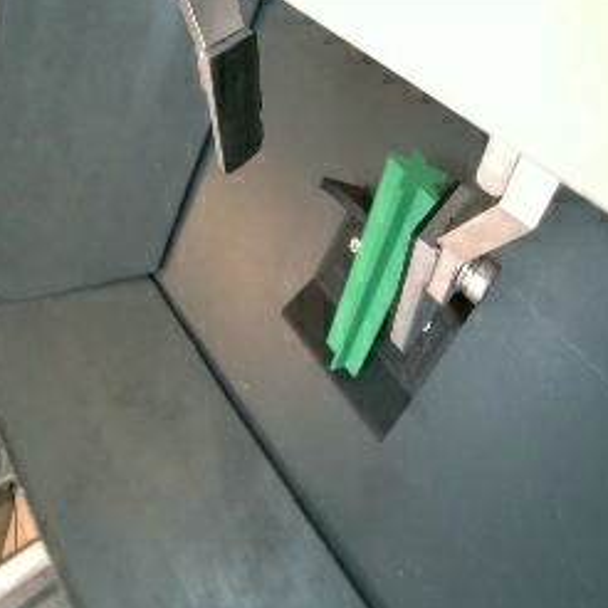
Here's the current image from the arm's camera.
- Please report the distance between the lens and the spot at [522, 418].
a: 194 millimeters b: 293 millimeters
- b
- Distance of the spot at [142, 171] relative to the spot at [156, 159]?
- 21 millimeters
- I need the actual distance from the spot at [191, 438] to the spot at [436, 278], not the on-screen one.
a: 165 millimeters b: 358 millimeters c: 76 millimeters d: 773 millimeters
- b
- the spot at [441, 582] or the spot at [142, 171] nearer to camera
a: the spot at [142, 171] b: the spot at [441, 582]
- b
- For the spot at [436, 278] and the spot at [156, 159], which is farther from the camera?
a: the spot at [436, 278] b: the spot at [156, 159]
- b
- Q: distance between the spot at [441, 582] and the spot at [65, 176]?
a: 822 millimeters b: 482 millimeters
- b
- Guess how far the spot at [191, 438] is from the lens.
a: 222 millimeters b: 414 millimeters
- b
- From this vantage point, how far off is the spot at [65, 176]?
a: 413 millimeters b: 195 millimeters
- a
